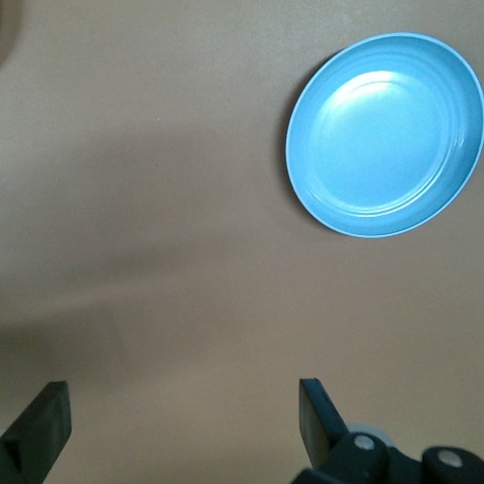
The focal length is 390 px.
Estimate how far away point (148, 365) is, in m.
0.498
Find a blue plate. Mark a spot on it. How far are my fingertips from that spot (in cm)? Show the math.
Where the fingertips would meet: at (185, 385), depth ≈ 16.4 cm
Blue plate: at (386, 131), depth ≈ 40.0 cm
Ahead = object depth - fingertip depth = 40.0 - 16.4 = 23.6 cm
Right of the fingertips ≈ 19.2 cm
Down from the fingertips ≈ -17.5 cm
Distance = √(ahead² + right² + down²) = √(23.6² + 19.2² + (-17.5)²) = 35.1 cm
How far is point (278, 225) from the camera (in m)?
0.436
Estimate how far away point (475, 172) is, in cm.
42.0
